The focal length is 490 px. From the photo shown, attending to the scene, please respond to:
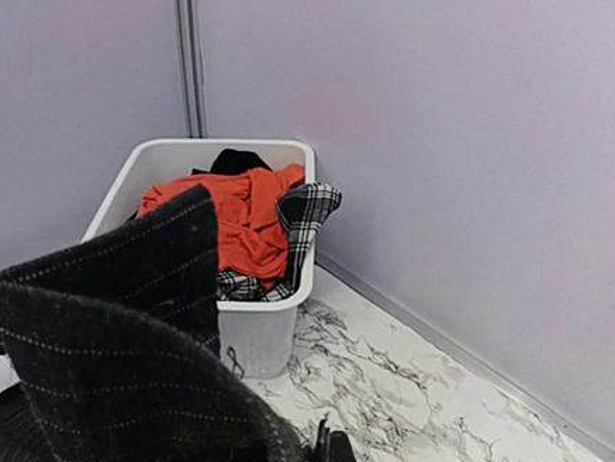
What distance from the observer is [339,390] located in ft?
1.944

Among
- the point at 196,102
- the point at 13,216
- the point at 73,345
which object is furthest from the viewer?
the point at 196,102

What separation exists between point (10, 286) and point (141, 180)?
2.181ft

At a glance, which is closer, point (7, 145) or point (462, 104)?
point (462, 104)

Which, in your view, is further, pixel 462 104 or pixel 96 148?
pixel 96 148

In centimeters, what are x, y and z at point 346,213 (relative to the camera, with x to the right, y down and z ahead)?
(5.9, -2.6, 72.5)

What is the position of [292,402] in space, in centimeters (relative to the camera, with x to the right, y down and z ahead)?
(-1.8, 21.2, 57.7)

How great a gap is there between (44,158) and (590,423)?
3.009ft

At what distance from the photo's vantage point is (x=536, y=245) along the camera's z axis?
504 mm

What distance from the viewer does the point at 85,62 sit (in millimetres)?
707

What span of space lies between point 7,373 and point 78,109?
444 mm

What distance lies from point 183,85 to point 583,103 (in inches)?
28.07

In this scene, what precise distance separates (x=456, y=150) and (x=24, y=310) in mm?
522

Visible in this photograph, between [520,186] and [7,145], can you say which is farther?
[7,145]

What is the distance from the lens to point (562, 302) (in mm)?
505

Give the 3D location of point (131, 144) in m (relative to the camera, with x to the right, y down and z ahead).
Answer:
(-0.329, -0.162, 0.859)

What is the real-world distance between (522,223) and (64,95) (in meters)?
0.703

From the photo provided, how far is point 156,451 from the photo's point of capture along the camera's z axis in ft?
0.325

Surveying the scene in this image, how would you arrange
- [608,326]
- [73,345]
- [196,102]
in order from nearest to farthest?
[73,345] → [608,326] → [196,102]

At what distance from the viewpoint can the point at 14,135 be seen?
2.201 ft

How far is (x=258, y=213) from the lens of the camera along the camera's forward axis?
65.2cm

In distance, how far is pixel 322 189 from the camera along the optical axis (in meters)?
0.584

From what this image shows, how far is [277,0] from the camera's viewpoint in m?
0.637
